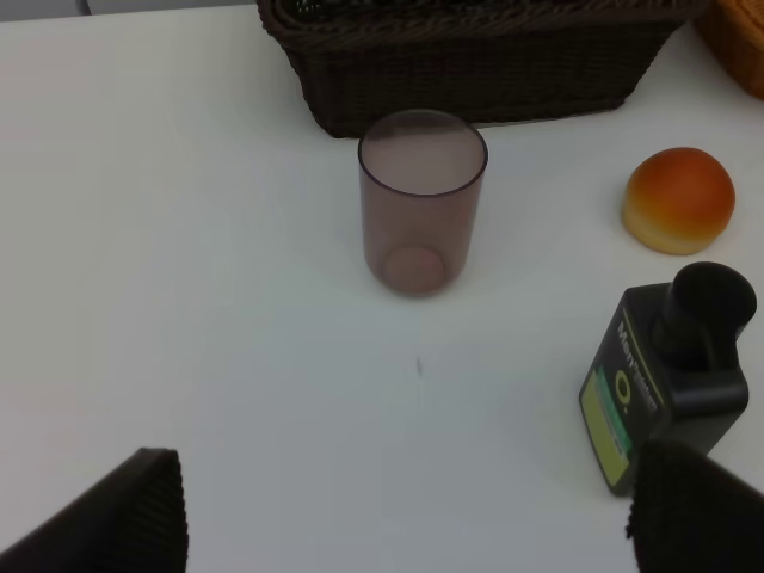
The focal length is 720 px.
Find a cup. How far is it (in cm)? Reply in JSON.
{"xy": [420, 201], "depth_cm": 35.4}
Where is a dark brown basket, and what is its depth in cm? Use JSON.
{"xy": [478, 72], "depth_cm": 47.9}
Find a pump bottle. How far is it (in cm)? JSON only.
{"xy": [669, 376], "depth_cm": 28.3}
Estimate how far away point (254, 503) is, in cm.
35.3
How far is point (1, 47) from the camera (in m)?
0.581
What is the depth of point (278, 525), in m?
0.346
